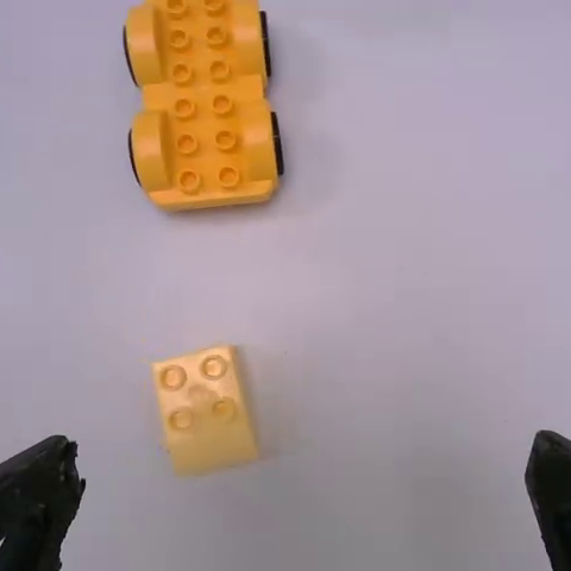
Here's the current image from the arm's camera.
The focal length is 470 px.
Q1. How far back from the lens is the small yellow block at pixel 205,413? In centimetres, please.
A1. The small yellow block at pixel 205,413 sits 17.5 centimetres from the camera.

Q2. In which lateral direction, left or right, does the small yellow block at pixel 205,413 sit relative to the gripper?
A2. Relative to the end effector, the small yellow block at pixel 205,413 falls on the left.

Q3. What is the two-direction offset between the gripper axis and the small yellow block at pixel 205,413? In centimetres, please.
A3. In the gripper's frame, pointing the fingers straight at the small yellow block at pixel 205,413 calls for a shift of 3.7 centimetres to the left and 4.5 centimetres down.

